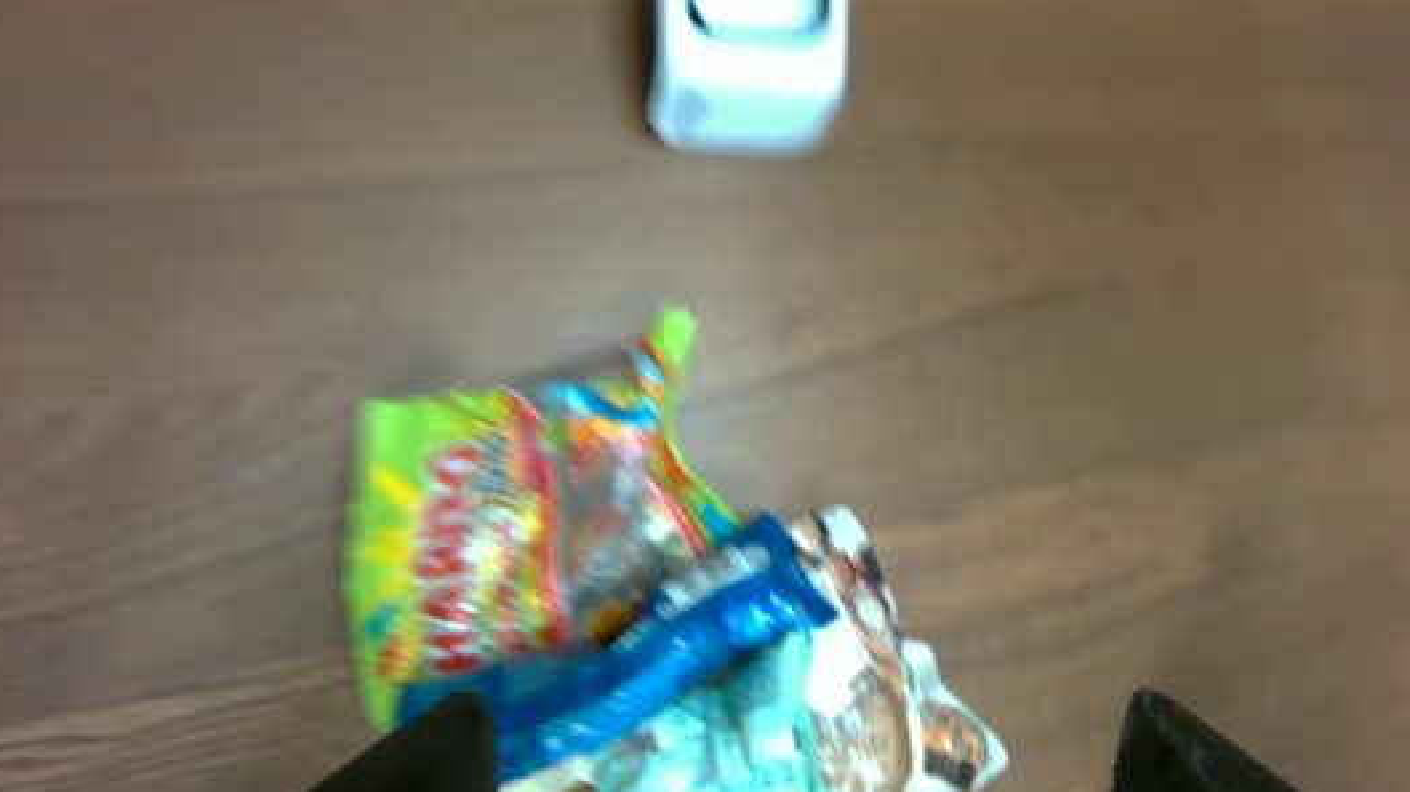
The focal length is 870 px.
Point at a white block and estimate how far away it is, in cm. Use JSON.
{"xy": [752, 4], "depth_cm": 40.0}
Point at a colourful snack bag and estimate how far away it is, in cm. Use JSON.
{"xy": [534, 505], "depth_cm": 37.8}
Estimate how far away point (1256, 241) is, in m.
0.574
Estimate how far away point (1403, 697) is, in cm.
55.8
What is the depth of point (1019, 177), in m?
0.519
